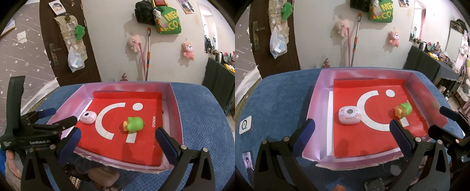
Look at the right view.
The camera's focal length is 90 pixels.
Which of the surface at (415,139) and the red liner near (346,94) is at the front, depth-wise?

the surface at (415,139)

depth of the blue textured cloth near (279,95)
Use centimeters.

24.7 centimeters

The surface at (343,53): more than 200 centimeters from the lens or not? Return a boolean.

false

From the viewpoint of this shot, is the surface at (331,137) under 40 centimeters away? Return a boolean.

true

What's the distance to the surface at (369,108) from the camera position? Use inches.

9.2 inches

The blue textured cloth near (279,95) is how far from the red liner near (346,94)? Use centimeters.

24.3 centimeters

